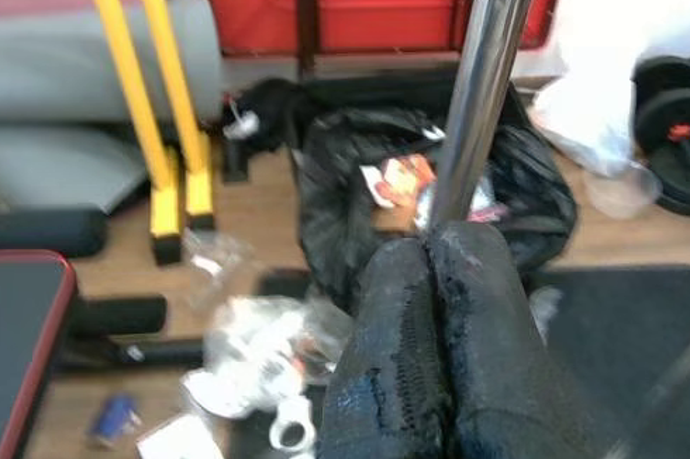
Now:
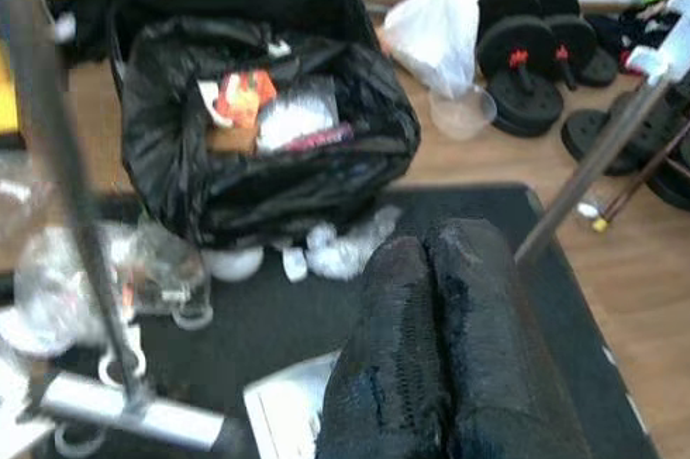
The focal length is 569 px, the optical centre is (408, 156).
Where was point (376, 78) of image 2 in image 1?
[530, 157]
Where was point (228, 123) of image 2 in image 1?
[390, 204]
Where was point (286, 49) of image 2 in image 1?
[440, 134]
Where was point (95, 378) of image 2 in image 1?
[267, 441]
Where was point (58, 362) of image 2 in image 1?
[239, 424]
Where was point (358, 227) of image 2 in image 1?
hidden
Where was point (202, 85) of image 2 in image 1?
[364, 169]
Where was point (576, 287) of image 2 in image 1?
out of view
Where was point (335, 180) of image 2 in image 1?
hidden
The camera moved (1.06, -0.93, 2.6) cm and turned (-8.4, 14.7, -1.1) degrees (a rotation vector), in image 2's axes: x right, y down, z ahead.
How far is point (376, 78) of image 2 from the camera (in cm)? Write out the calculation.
Same point in image 1: (530, 157)
Lens distortion: small
Without the rotation = (530, 157) rotated by (8.4, -14.7, 1.1) degrees = (383, 74)
Parallax in x = 383 − 376 = 7 px, too small to triangulate
Depth ≈ 107.9 cm
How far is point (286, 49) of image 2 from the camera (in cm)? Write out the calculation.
Same point in image 1: (440, 134)
Lens distortion: small
Without the rotation = (440, 134) rotated by (8.4, -14.7, 1.1) degrees = (293, 47)
Parallax in x = 293 − 286 = 7 px, too small to triangulate
Depth ≈ 112.6 cm
